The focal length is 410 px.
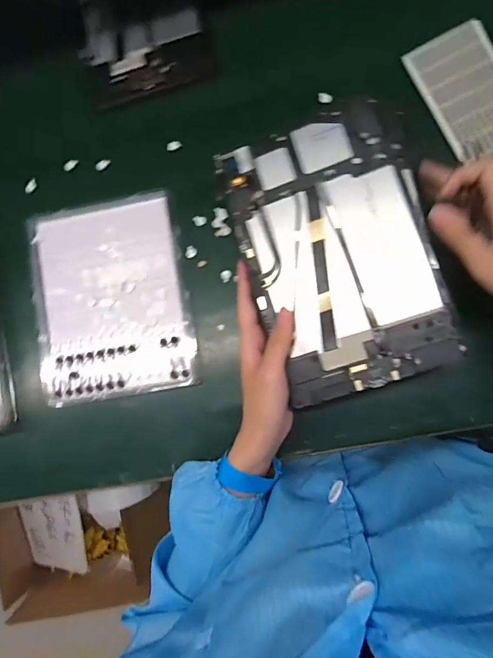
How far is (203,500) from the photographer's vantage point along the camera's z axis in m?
0.375

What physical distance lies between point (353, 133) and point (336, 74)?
30.9 cm

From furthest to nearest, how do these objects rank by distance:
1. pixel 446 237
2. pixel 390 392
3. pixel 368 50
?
pixel 368 50
pixel 390 392
pixel 446 237

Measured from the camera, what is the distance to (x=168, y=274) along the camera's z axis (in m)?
0.444

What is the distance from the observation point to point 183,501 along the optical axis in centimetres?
38.4

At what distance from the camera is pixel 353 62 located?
58.1 cm

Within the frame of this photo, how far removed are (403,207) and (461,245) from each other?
5.7 centimetres

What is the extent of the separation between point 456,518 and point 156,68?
0.519 metres

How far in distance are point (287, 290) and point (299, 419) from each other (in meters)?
0.139

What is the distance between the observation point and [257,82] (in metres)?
0.597

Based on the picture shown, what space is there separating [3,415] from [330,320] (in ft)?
1.185

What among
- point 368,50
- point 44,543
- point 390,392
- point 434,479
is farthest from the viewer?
point 44,543

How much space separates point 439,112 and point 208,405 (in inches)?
15.37

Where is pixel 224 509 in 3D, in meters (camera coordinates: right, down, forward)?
(-0.020, 0.162, 0.370)

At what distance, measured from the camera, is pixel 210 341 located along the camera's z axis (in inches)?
17.62

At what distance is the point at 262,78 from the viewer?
0.596 metres

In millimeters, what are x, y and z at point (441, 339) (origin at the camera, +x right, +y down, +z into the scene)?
(159, 8, 337)

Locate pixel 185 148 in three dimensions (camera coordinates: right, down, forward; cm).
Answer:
(-6.9, -20.4, 46.6)

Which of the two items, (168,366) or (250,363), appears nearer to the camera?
(250,363)

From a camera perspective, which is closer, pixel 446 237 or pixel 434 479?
pixel 434 479

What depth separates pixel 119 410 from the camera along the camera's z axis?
46.3 centimetres

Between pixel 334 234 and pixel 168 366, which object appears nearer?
pixel 334 234

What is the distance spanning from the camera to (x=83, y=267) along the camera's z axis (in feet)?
1.498
